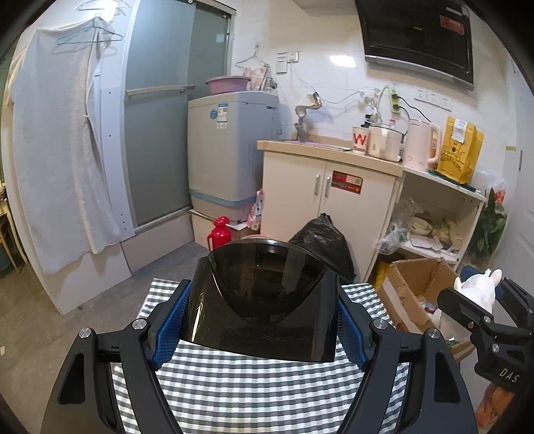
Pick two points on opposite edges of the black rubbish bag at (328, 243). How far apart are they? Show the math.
Real span ≈ 29.5 cm
Endpoints: (304, 225), (353, 263)
Apparent span = √((353 − 304)² + (263 − 225)²) = 62 px
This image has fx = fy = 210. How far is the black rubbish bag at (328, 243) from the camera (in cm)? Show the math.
Distance from the camera = focal length × real span ÷ apparent span = 210 × 29.5 ÷ 62 = 99.9 cm
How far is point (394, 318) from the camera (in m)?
0.359
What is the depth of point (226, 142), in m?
1.038
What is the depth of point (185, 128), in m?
1.219
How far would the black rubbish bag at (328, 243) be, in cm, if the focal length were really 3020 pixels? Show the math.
Distance from the camera = focal length × real span ÷ apparent span = 3020 × 29.5 ÷ 62 = 1436.9 cm
